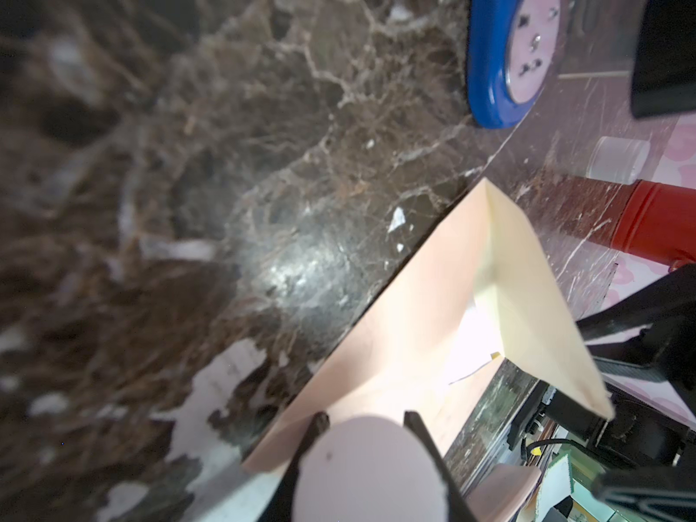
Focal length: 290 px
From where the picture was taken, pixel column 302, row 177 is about 2.4 inches away.
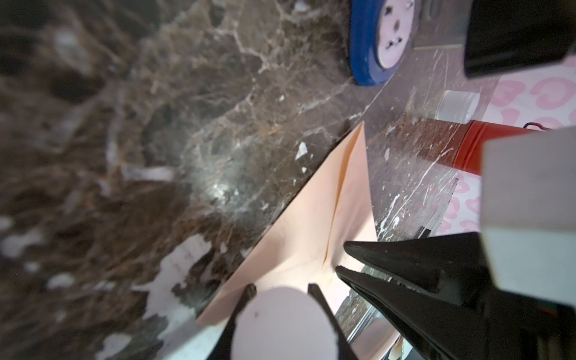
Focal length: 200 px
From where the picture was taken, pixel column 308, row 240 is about 4.4 inches away.
